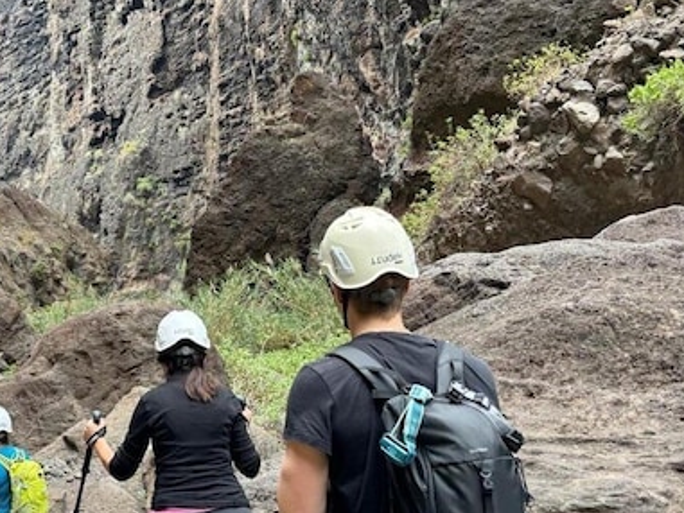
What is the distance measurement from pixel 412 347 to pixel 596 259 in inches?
120

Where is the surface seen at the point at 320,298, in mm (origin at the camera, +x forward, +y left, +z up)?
(12754, 312, -567)

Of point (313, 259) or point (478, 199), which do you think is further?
point (313, 259)

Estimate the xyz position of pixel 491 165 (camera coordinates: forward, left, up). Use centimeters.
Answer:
(926, -143, 90)

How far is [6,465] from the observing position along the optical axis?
5038 millimetres

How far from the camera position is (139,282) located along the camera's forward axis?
33760 millimetres

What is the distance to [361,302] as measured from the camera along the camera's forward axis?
2307mm

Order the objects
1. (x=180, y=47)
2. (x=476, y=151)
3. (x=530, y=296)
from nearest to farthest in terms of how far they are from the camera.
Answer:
(x=530, y=296), (x=476, y=151), (x=180, y=47)

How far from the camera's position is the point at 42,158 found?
5315 cm

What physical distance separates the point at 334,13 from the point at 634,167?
20386 mm

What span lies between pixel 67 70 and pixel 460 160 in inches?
1792

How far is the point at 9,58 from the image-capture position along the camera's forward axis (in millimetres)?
61559

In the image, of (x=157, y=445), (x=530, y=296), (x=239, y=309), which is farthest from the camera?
(x=239, y=309)

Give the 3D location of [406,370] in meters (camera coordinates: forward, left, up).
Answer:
(2.17, -0.14, -0.26)

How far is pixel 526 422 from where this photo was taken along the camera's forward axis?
13.4 ft

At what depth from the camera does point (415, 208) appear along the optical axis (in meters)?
11.7

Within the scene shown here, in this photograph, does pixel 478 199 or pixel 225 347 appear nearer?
pixel 478 199

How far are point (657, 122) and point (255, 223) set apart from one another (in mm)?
10022

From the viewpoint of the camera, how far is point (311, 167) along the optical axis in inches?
662

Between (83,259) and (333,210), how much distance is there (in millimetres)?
14723

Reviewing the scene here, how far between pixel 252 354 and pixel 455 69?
15.1ft

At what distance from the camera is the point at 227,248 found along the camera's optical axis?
16.8 metres

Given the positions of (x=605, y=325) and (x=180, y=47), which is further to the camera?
(x=180, y=47)
